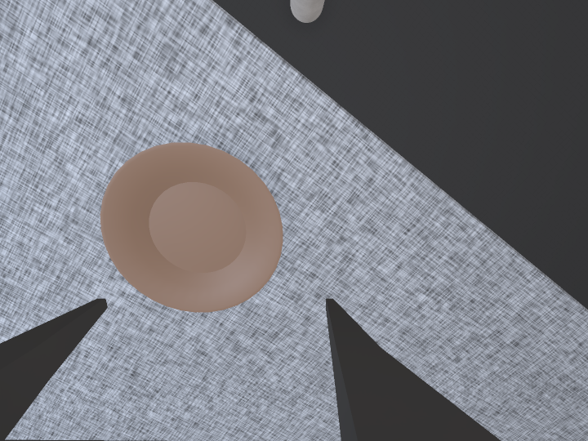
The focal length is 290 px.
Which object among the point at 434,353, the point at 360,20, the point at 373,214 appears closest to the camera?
the point at 373,214

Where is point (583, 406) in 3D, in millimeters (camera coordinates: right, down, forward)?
(347, 222, 352)

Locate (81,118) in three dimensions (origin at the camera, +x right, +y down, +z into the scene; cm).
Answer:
(-17.9, -8.6, 24.8)

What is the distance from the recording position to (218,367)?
1.088 ft

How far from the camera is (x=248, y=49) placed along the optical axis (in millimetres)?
232

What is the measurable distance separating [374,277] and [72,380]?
14.15 inches

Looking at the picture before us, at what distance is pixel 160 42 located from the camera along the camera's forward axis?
23.0cm

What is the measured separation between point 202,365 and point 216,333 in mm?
48

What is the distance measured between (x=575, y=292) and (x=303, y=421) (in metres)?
1.265

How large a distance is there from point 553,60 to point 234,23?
105.4cm

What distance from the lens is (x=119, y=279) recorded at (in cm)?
29.6

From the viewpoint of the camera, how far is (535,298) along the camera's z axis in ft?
1.000

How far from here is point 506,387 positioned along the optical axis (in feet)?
1.123

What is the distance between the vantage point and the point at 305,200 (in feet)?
0.889

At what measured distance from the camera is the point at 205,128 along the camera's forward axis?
9.87 inches

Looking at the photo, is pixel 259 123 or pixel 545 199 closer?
pixel 259 123

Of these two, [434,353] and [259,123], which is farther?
[434,353]
